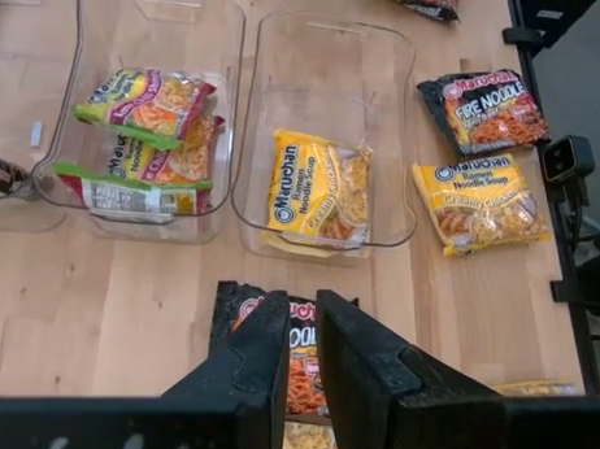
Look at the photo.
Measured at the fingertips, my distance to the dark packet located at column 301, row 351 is 30.4 cm.
